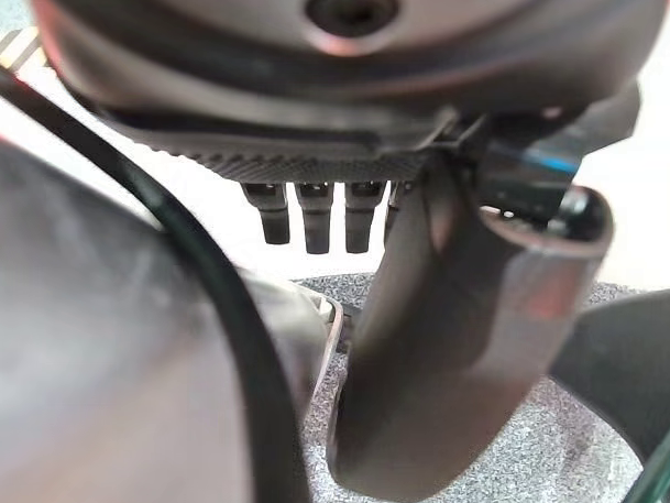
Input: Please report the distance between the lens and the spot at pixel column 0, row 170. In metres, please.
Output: About 0.115 metres
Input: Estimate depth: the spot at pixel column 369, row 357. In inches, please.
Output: About 3.7 inches
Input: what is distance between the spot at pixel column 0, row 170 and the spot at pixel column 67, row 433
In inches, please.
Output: About 3.8 inches
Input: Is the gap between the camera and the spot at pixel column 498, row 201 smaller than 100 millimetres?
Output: Yes
